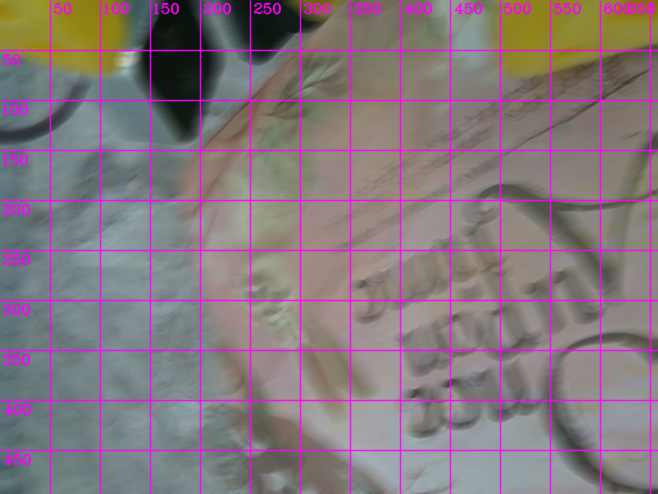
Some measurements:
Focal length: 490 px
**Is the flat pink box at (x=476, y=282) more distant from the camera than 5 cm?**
Yes.

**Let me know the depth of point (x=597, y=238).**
8.6 cm.

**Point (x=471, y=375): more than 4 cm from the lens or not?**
Yes.

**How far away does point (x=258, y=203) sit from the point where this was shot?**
14.6 cm.

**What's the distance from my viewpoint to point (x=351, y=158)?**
12.3 cm.

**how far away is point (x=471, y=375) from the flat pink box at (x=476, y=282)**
1.9 cm.

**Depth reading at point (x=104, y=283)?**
41.3 cm.

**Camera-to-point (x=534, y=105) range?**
9.3 cm.

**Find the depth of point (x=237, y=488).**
29.3 cm.

